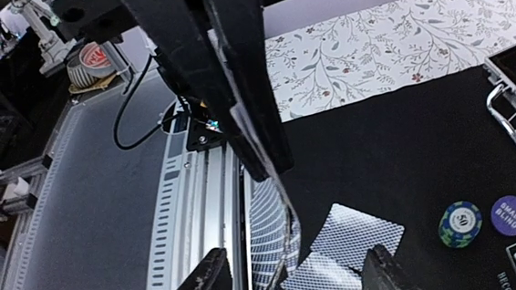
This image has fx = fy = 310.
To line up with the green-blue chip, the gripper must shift right.
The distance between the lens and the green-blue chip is 0.253 m.
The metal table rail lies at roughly 0.407 m from the camera.
